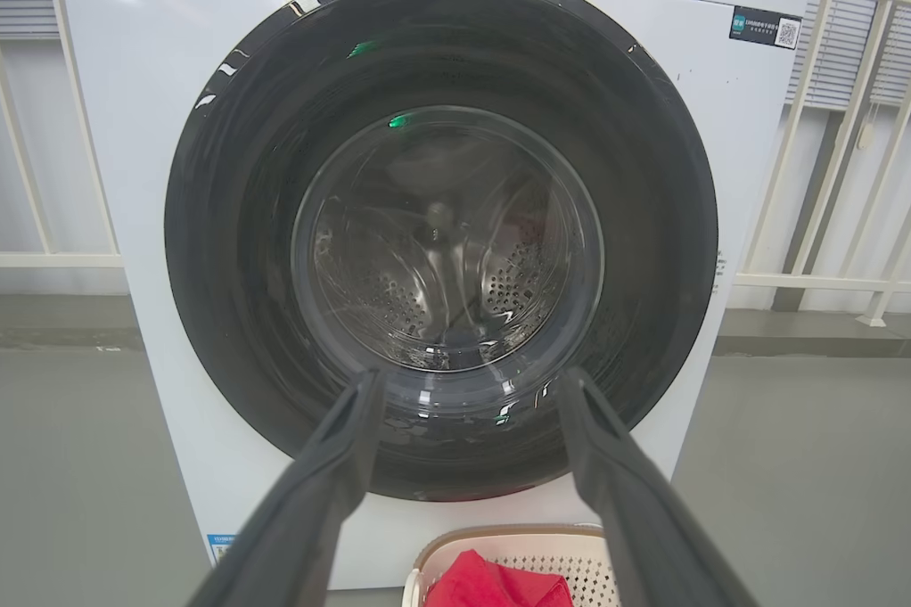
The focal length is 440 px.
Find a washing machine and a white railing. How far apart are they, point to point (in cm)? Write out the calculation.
Washing machine: at (431, 184), depth ≈ 40.7 cm
White railing: at (891, 279), depth ≈ 127.1 cm
Offset across the image ≈ 131.4 cm
Depth offset = 127.1 - 40.7 = 86.4 cm
Total distance = sqrt(offset across the image^2 + depth offset^2) = sqrt(131.4^2 + 86.4^2) = 157.3 cm
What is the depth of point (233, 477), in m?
0.50
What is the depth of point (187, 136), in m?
0.33
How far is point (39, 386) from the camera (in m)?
0.91
